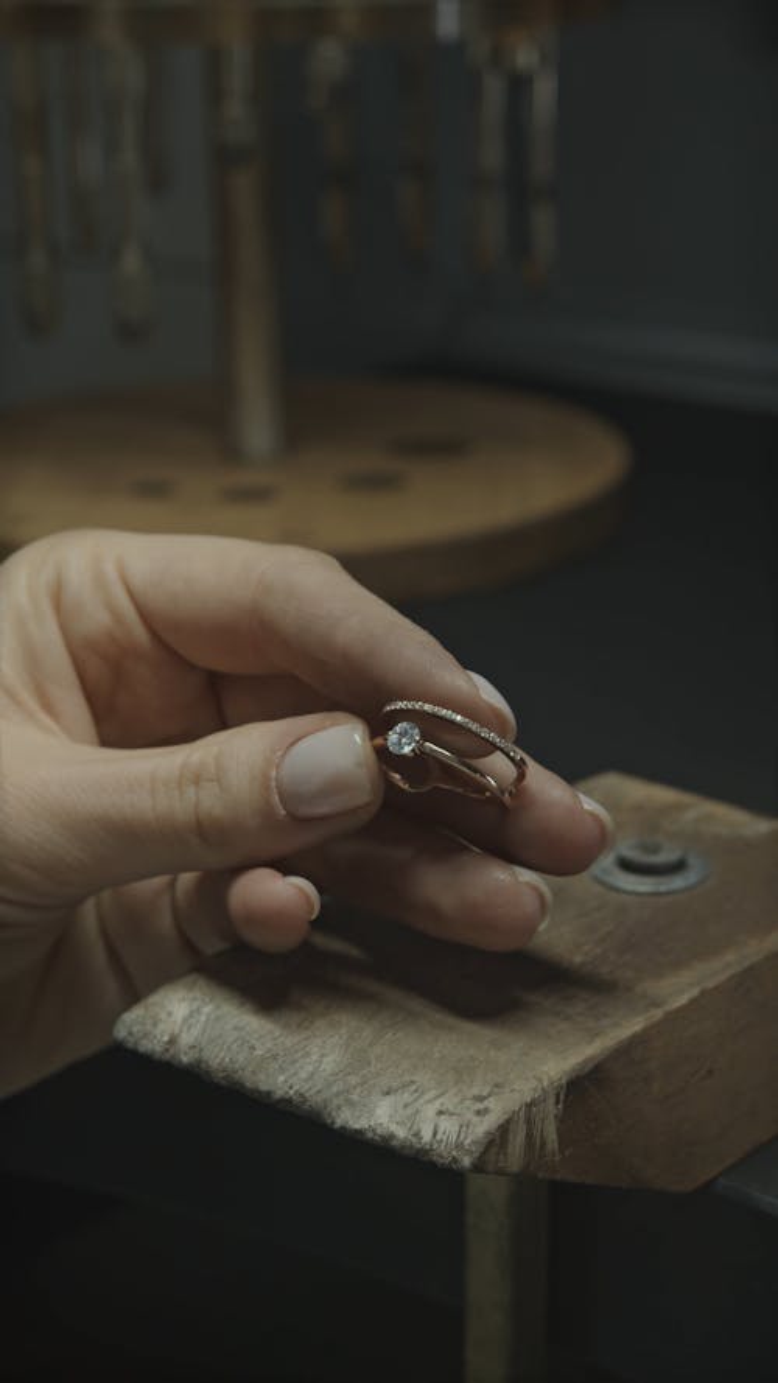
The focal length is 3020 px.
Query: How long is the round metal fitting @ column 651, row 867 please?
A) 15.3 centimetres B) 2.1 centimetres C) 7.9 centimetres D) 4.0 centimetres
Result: B
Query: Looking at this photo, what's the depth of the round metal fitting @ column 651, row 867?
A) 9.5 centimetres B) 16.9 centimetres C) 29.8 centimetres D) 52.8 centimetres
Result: D
